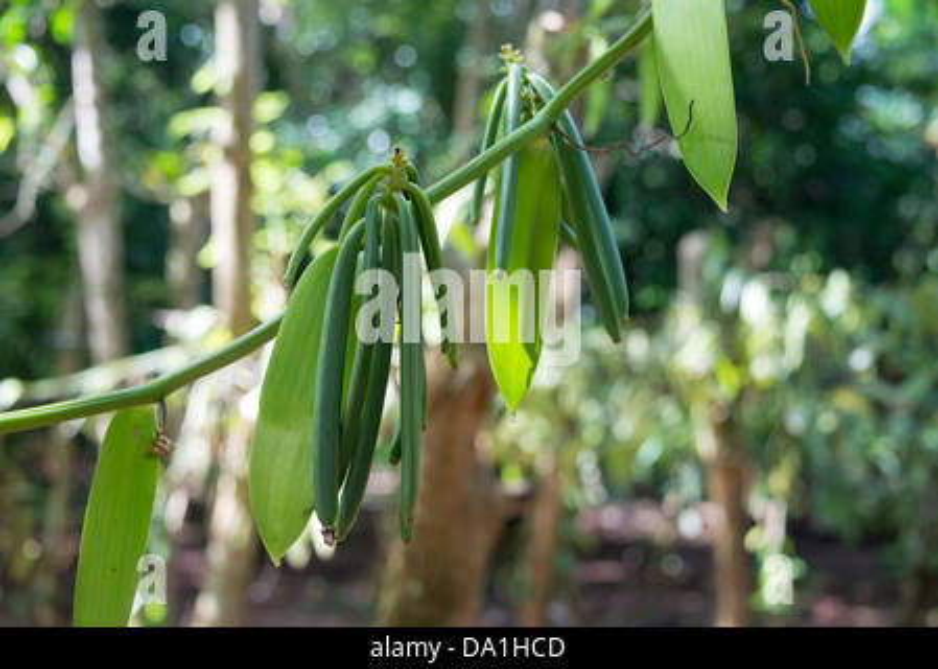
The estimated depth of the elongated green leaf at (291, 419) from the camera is 0.71 m.
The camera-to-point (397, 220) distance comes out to 0.71 m.
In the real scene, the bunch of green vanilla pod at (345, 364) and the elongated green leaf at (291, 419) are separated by 0.04 m, point to point.
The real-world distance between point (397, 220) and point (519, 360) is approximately 0.14 m.
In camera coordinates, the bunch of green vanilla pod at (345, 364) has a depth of 0.72 m.
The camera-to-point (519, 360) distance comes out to 0.81 m.
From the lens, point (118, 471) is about 0.78 m away.
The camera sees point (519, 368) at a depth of 0.81 m.
